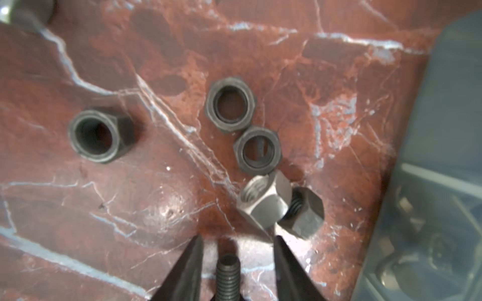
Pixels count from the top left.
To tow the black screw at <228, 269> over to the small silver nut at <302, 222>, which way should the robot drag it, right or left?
right
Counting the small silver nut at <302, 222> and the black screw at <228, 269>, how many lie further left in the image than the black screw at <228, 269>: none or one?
none
